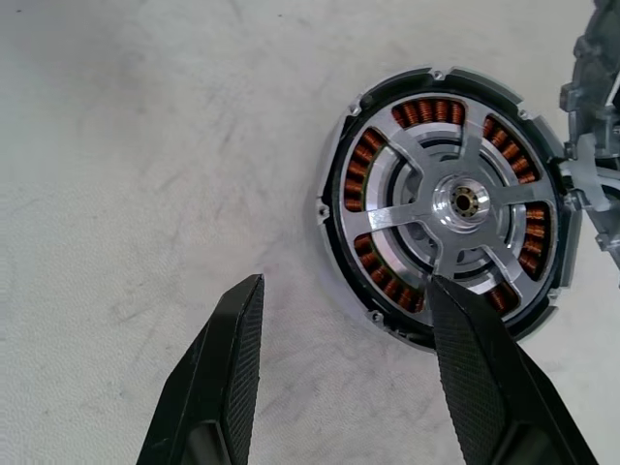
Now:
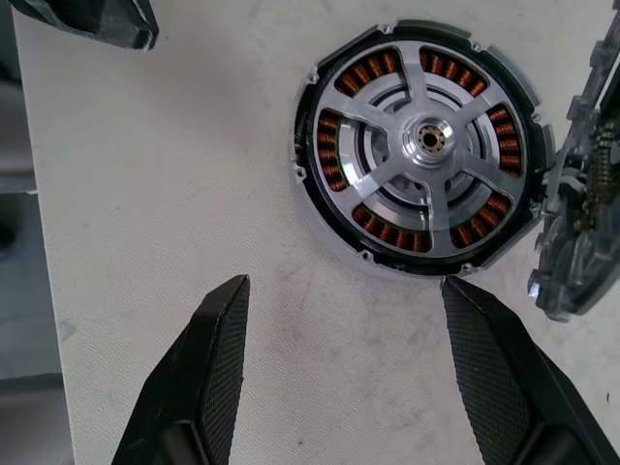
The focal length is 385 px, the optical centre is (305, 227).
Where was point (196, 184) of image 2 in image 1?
[52, 167]
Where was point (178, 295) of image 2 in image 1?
[0, 298]
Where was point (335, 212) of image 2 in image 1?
moved
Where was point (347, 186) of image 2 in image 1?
moved
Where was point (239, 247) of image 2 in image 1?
[90, 251]
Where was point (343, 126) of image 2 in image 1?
moved
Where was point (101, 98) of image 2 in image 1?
out of view
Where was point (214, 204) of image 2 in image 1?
[70, 195]
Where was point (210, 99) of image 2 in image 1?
[92, 70]
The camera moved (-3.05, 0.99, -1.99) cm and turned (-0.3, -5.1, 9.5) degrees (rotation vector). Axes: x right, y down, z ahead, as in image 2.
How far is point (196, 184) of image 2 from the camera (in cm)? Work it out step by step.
In image 1: (52, 167)
Lens distortion: small
With the camera's turn undone = (52, 167) rotated by (0.3, 5.1, -9.5) degrees = (92, 206)
Parallax in x = 92 - 196 = -104 px
Pixels from centre = 92 - 305 = -213 px
Depth = (focal length × move right - pixels from centre × move ahead) / parallax = (385 × (-3.05) - (-213) × (-1.99)) / (-104) = (-1174.25 - 423.87) / (-104) = -1598.12 / (-104) = 15.4 cm
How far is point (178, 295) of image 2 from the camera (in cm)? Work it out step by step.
In image 1: (0, 298)
Lens distortion: too large to triangulate
Estimated depth ≈ 14.4 cm
